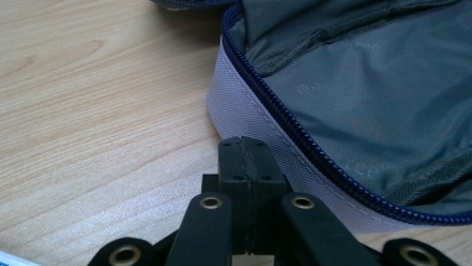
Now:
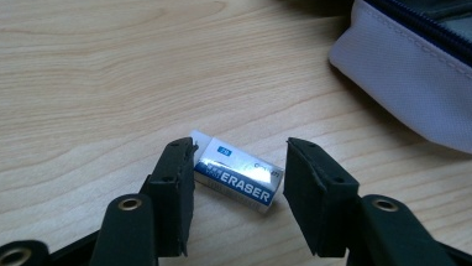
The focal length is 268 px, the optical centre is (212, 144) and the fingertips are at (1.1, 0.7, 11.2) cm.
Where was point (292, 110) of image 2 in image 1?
[140, 172]
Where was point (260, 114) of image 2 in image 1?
[102, 180]
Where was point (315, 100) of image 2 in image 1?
[172, 155]
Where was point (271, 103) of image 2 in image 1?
[119, 164]
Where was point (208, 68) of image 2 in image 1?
[58, 127]
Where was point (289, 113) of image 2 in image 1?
[137, 175]
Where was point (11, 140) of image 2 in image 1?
out of view
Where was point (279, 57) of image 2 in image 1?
[145, 103]
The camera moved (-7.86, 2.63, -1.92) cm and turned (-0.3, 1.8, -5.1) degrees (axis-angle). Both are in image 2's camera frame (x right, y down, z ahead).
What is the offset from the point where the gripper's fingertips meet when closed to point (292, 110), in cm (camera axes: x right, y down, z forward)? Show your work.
Same point in image 1: (140, 172)
Lens distortion: small
With the camera's turn undone = (140, 172) rotated by (0.3, -1.8, 5.1) degrees = (129, 164)
Disparity in x = 129 - 292 = -163 px
Pixels from centre = 129 - 212 = -83 px
Depth = (focal length * move right - pixels from centre * move ahead) / disparity = (268 * (-7.86) - (-83) * (-1.92)) / (-163) = (-2106.48 - 159.36) / (-163) = -2265.84 / (-163) = 13.9 cm
Right of the camera = (x - centre x) * depth / focal length = (292 - 212) * 13.9 / 268 = 4.1 cm
Down from the camera = (y - centre y) * depth / focal length = (110 - 144) * 13.9 / 268 = -1.8 cm
From the fingertips = (right, down, depth) - fingertips = (4.1, -1.8, 13.9) - (1.1, 0.7, 11.2) = (3.0, -2.5, 2.7) cm
Is that point where the fingertips would close? no
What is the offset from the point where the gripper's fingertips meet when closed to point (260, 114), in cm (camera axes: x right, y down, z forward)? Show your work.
Same point in image 1: (102, 180)
Lens distortion: small
With the camera's turn undone = (102, 180) rotated by (0.3, -1.8, 5.1) degrees = (89, 169)
Disparity in x = 89 - 260 = -171 px
Pixels from centre = 89 - 212 = -123 px
Depth = (focal length * move right - pixels from centre * move ahead) / disparity = (268 * (-7.86) - (-123) * (-1.92)) / (-171) = (-2106.48 - 236.16) / (-171) = -2342.64 / (-171) = 13.7 cm
Right of the camera = (x - centre x) * depth / focal length = (260 - 212) * 13.7 / 268 = 2.5 cm
Down from the camera = (y - centre y) * depth / focal length = (114 - 144) * 13.7 / 268 = -1.5 cm
From the fingertips = (right, down, depth) - fingertips = (2.5, -1.5, 13.7) - (1.1, 0.7, 11.2) = (1.4, -2.2, 2.5) cm
Is that point where the fingertips would close? no
